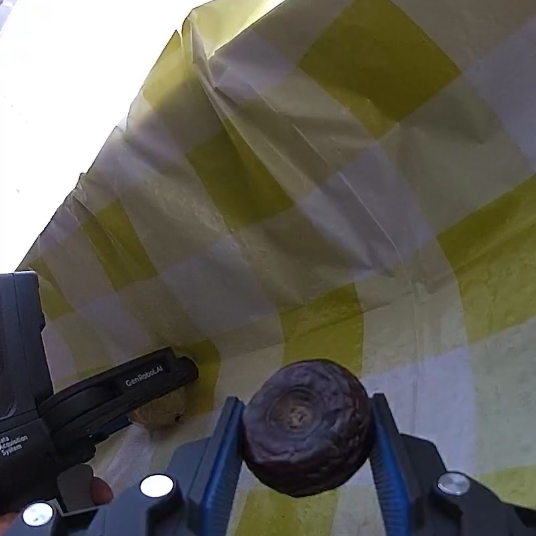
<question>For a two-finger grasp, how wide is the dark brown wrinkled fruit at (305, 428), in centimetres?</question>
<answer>3.8 centimetres.</answer>
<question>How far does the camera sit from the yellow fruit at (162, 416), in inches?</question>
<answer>11.0 inches.</answer>
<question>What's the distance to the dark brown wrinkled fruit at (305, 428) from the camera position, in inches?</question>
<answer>4.1 inches.</answer>
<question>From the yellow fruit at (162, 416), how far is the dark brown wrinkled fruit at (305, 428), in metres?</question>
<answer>0.210 metres.</answer>
